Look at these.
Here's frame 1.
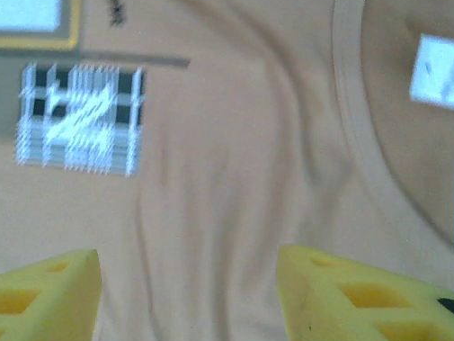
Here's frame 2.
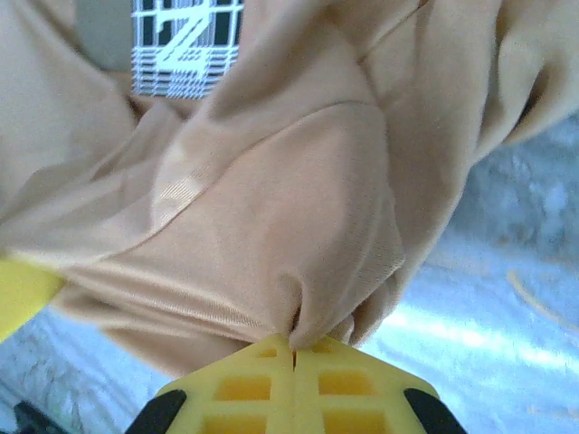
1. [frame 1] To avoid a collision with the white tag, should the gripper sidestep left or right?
left
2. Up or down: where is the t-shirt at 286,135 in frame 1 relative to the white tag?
down
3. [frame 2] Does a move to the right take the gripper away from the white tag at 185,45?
yes
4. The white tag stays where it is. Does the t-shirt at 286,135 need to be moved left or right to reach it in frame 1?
right
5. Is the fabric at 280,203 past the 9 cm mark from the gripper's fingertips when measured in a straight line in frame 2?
no
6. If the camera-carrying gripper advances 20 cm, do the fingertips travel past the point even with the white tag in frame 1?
yes
